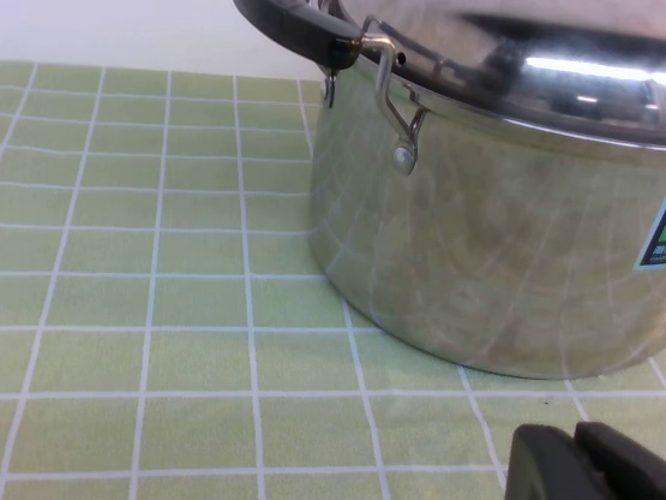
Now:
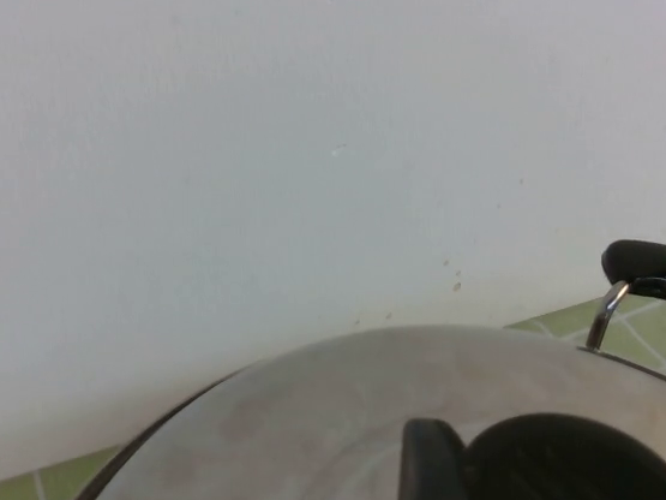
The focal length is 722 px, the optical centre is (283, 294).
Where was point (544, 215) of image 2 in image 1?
out of view
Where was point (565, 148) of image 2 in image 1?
out of view
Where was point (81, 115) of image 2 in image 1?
out of view
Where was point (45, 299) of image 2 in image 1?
out of view
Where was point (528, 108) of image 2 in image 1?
out of view
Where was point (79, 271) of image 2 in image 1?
out of view
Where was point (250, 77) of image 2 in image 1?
out of view
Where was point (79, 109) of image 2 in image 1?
out of view
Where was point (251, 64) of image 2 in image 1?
out of view
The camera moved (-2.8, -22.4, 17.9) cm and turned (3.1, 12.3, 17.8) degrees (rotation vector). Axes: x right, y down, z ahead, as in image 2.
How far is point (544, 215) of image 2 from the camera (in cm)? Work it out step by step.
Same point in image 1: out of view, so can't triangulate
Depth ~ 41.9 cm
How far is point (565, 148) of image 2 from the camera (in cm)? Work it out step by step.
Same point in image 1: out of view, so can't triangulate
Depth ~ 39.6 cm
